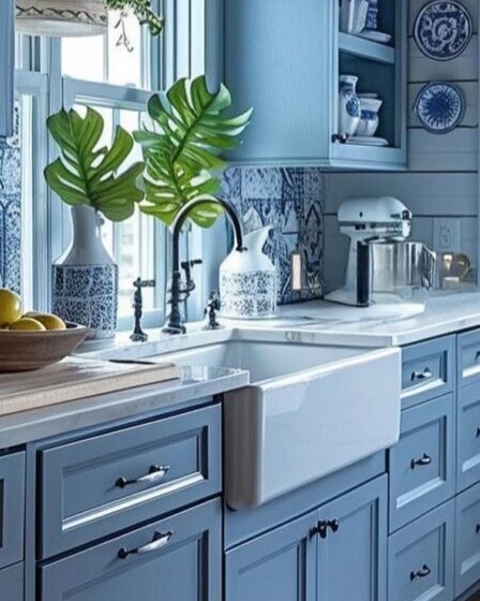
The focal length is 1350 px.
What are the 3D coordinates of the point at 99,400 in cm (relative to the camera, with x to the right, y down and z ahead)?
(-23, 16, 225)

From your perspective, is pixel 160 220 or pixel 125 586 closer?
pixel 125 586

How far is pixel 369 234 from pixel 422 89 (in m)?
0.62

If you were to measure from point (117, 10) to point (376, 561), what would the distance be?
1.49 meters

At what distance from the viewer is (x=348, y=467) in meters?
3.15

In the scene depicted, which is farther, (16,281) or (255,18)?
(255,18)

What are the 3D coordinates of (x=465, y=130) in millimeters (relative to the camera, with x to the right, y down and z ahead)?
(757, -569, 4487)

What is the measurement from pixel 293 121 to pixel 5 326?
5.49ft

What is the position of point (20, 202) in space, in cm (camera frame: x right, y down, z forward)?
(-50, -23, 310)

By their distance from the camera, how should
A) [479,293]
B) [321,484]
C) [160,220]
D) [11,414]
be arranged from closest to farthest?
[11,414] < [321,484] < [160,220] < [479,293]

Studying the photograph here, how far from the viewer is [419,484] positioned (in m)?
3.62

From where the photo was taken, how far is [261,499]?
2.64 meters

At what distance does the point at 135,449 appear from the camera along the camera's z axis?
2.33 metres

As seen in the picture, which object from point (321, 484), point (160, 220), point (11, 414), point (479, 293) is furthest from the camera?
point (479, 293)

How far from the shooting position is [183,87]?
353 centimetres

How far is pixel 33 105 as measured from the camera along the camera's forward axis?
324 cm

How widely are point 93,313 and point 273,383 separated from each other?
528mm

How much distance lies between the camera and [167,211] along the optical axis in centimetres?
356

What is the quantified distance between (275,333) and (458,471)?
0.82 meters

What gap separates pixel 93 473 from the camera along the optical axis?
87.1 inches

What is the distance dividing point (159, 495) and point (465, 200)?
2.40 m

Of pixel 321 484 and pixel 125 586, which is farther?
pixel 321 484

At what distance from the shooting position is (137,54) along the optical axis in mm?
3746
